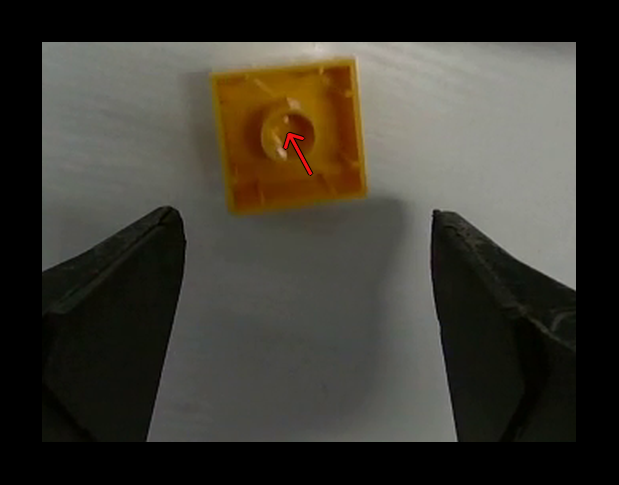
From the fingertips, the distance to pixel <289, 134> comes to 23 mm.
